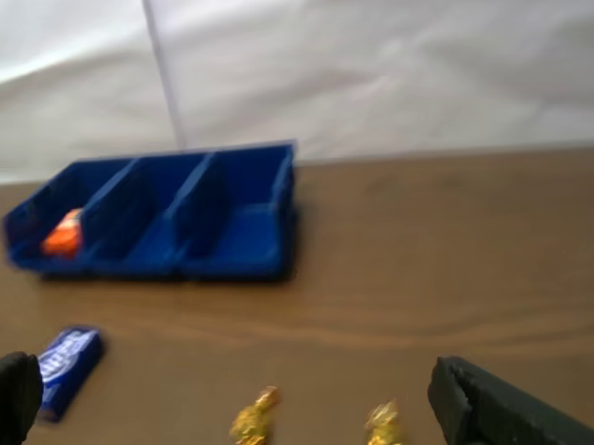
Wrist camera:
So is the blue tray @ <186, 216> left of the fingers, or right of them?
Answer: Left for the blue tray @ <186, 216>.
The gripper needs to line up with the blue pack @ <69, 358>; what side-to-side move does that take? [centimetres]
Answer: For the blue pack @ <69, 358>: 13.3 centimetres left.
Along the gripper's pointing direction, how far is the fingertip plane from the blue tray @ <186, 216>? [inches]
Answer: Approximately 10.9 inches.
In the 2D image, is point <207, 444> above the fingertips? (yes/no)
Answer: No.
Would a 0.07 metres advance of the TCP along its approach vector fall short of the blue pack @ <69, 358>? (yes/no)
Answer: yes
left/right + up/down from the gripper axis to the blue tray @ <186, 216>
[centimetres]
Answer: Move the gripper 5.5 centimetres left and 10.2 centimetres down.
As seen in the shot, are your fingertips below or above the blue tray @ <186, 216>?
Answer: In the shot, the fingertips are below the blue tray @ <186, 216>.
